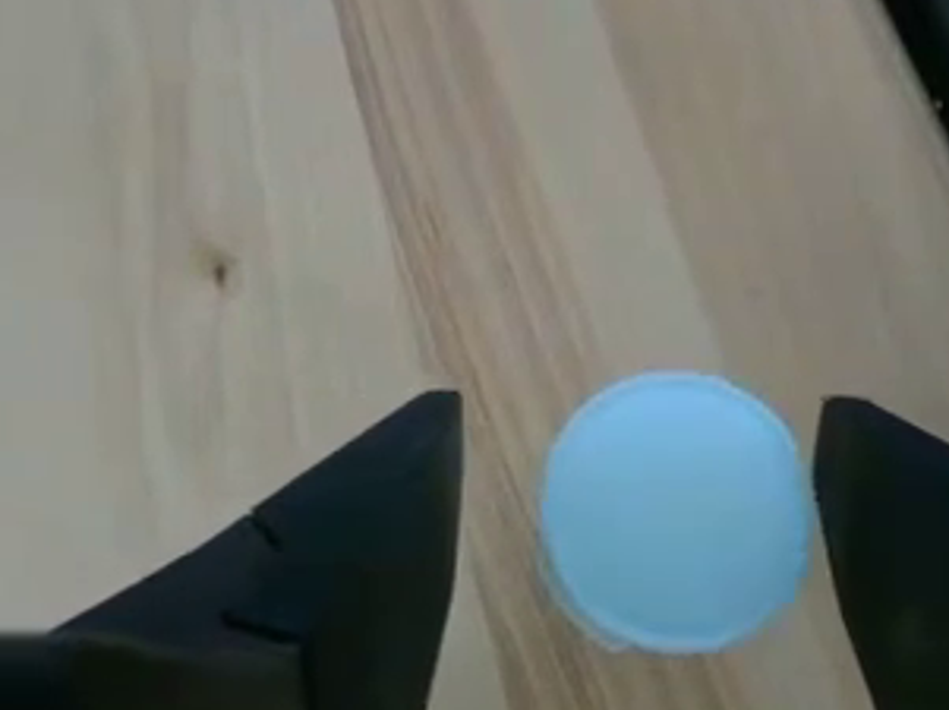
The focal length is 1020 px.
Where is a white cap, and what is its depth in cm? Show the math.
Location: (679, 519)
Endpoints: (676, 373), (676, 651)
Size in pixels = 651 - 373 = 278 px
Physical size ~ 2.6 cm
Distance = focal length * physical size / size in pixels = 1020 * 2.6 / 278 = 9.5 cm
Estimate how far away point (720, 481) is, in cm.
9.6
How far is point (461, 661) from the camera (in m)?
0.152
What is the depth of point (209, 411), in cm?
16.8
